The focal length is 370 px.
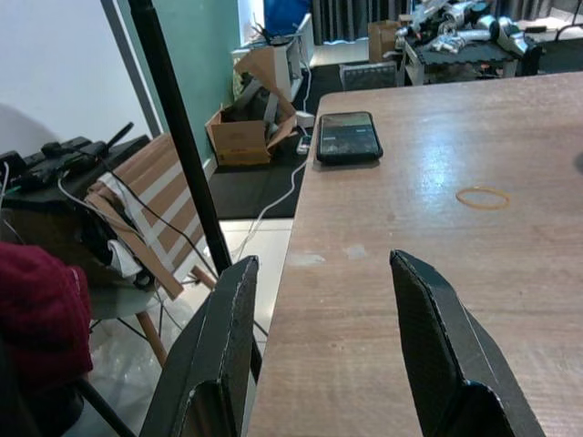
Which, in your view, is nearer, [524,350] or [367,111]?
[524,350]

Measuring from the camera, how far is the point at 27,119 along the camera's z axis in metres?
0.875

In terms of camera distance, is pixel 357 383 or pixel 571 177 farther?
pixel 571 177

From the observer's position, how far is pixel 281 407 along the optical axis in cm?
20.7

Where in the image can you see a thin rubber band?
(484, 197)

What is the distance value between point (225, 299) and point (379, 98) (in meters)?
0.600

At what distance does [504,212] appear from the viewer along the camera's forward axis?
12.83 inches

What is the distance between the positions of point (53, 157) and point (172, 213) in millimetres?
274

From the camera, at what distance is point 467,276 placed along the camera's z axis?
0.882 feet

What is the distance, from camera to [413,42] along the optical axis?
5.911 feet

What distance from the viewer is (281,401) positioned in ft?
0.690

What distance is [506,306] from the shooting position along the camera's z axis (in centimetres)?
24.2

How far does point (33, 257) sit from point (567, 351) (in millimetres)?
568

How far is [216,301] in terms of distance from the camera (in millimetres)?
82

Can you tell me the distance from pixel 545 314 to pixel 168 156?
2.354ft

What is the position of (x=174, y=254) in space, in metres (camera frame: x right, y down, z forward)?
(-0.256, 0.079, 0.784)

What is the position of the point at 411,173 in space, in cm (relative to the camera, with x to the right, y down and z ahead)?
(12.9, -4.9, 40.4)

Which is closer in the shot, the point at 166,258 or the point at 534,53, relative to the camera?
the point at 166,258
